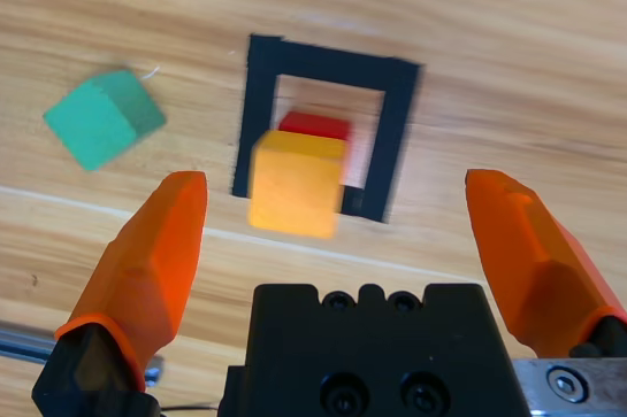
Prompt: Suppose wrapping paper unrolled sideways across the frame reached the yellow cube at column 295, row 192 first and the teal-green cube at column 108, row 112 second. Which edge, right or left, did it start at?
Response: Right.

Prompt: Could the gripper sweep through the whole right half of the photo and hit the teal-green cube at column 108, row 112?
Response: No.

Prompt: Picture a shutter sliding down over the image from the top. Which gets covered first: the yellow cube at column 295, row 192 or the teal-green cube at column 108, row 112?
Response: The teal-green cube.

